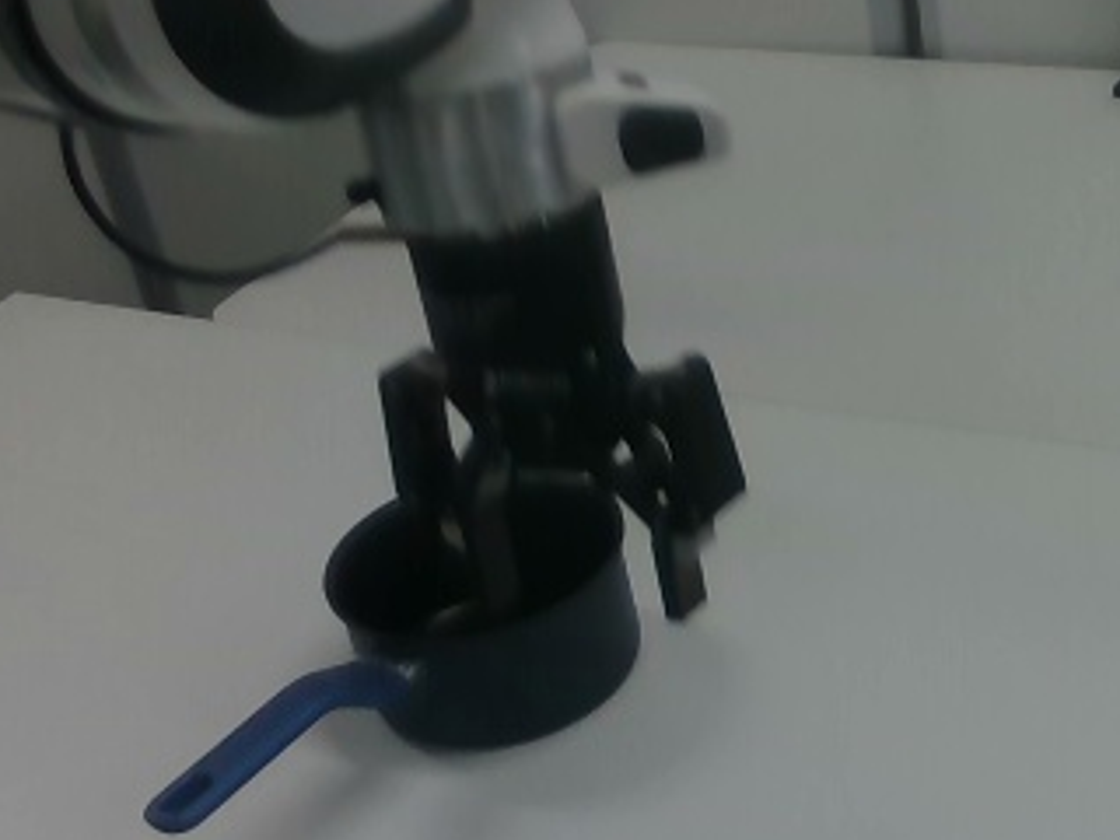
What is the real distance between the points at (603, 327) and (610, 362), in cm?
1.4
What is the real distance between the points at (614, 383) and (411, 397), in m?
0.10
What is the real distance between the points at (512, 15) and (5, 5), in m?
0.17
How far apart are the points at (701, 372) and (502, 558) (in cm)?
13.8
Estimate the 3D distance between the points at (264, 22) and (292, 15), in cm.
0.9
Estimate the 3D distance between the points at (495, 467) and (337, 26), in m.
0.23
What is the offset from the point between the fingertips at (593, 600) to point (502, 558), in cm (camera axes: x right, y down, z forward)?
-4.0, -1.7, 1.7
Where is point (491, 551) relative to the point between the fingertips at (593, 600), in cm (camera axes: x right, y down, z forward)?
-4.3, -2.0, 1.0
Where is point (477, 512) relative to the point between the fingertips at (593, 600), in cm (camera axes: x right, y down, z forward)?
-4.7, -3.5, 0.3
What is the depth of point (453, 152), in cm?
74.2
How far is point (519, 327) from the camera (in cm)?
77.5
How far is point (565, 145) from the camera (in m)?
0.75
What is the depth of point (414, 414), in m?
0.85
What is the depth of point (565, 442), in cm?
80.6
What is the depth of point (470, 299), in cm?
77.3
